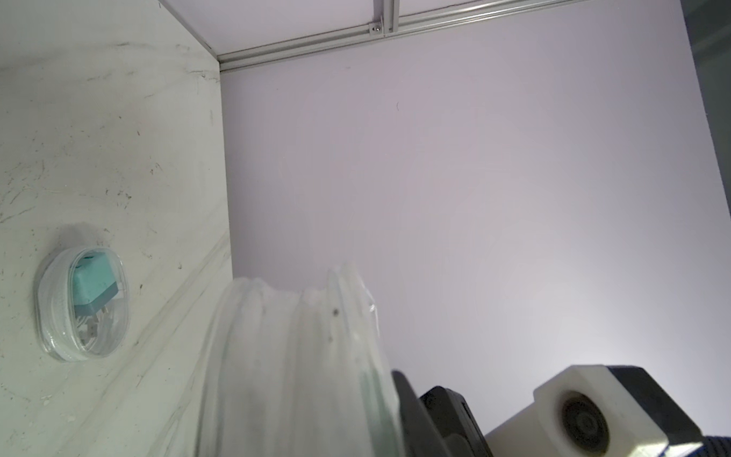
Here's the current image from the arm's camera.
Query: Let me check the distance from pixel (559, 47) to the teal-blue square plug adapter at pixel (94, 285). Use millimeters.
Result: The distance from pixel (559, 47) to the teal-blue square plug adapter at pixel (94, 285) is 887 mm.
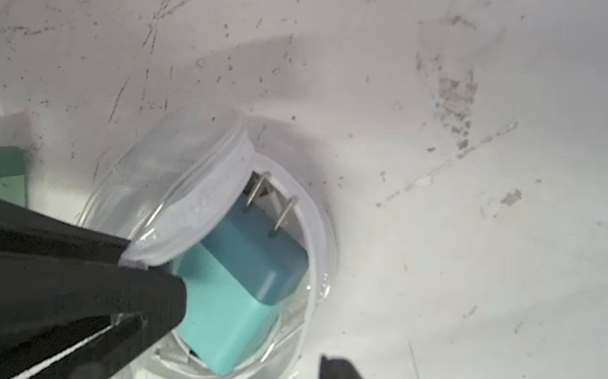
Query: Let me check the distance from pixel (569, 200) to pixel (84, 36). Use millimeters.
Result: The distance from pixel (569, 200) to pixel (84, 36) is 207 mm.
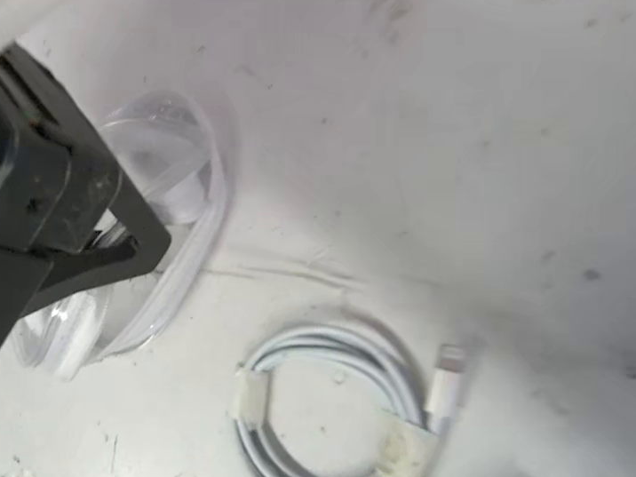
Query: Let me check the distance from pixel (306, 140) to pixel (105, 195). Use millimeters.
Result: The distance from pixel (306, 140) to pixel (105, 195) is 120 mm.
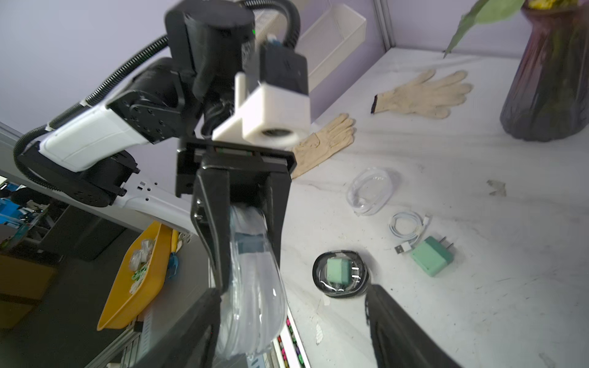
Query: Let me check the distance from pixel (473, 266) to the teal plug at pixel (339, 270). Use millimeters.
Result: The distance from pixel (473, 266) to the teal plug at pixel (339, 270) is 207 mm.
